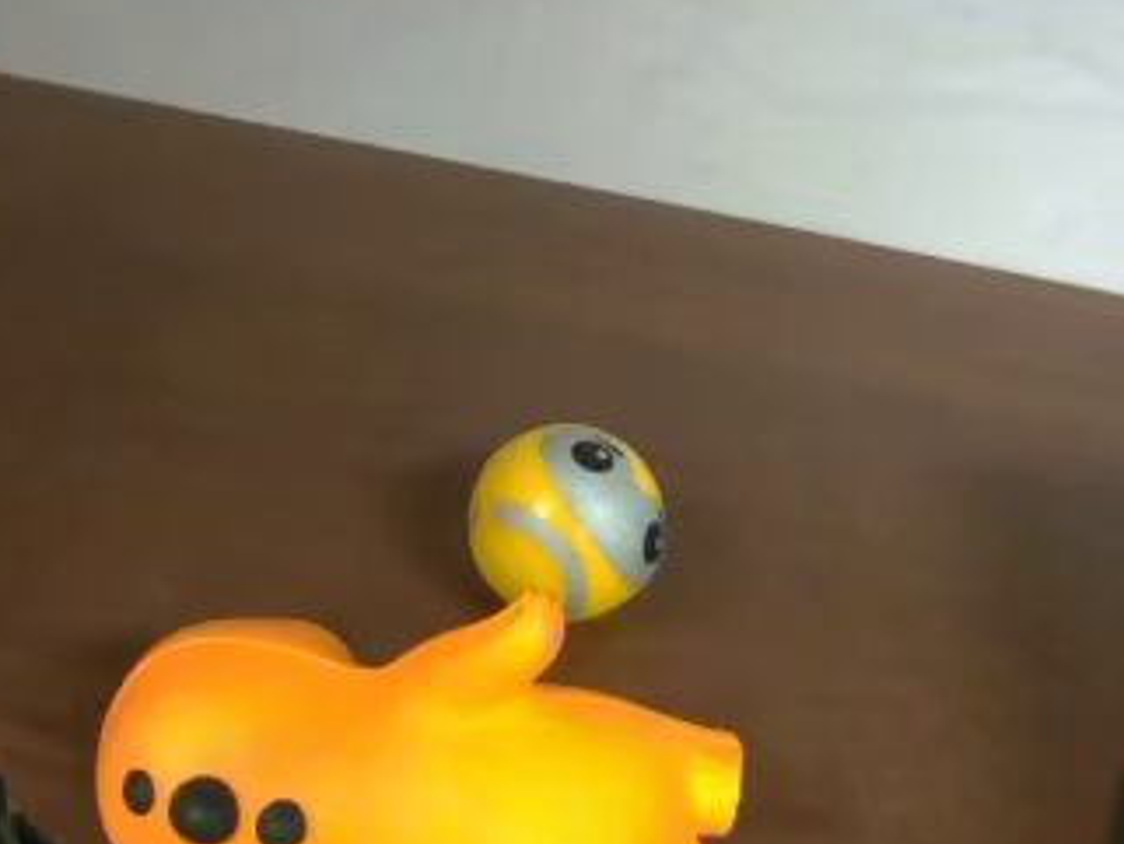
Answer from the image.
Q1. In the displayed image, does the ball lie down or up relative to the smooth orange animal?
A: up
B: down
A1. A

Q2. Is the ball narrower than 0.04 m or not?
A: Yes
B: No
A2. B

